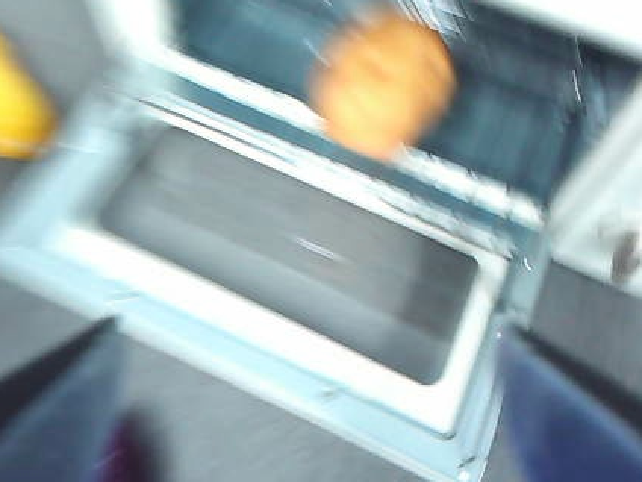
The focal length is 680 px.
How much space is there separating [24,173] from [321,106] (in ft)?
0.708

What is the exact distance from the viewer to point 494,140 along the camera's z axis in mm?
423

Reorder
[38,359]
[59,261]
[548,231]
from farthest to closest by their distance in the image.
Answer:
[548,231] > [59,261] > [38,359]

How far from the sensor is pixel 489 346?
38.2cm

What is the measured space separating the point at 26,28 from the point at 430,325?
1.170 ft

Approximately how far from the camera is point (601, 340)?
428mm

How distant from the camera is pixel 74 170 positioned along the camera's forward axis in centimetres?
40.0

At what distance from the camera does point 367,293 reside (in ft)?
1.412

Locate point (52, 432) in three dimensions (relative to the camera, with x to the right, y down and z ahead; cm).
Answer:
(-3.3, 2.3, 8.5)

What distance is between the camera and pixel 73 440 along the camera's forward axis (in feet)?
0.307

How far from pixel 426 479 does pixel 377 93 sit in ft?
0.924

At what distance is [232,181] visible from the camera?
0.454 meters

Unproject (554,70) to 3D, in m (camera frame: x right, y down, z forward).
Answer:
(0.141, -0.103, 0.407)

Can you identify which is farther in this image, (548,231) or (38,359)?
(548,231)

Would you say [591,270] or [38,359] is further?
[591,270]

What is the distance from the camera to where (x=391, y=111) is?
1.102 feet

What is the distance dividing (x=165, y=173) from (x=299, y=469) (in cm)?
20.5

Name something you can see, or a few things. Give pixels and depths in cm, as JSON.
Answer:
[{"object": "potato", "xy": [385, 81], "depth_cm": 33.3}]
